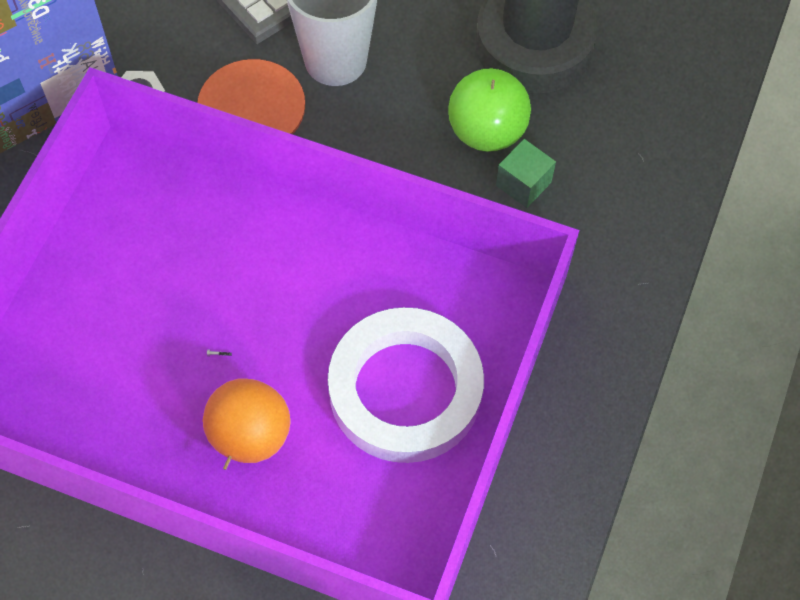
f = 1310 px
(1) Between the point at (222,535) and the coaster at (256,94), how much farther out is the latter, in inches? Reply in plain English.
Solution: Roughly 8.6 in.
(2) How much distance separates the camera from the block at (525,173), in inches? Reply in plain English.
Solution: Around 40.8 in.
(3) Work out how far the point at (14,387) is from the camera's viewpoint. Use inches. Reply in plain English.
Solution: About 38.7 in from the camera.
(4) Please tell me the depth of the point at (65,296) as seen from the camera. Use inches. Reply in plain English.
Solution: It's roughly 40.0 in from the lens.
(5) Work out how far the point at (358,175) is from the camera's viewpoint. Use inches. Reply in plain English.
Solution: The point at (358,175) sits about 39.5 in away.
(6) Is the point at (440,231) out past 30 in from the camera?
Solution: Yes.
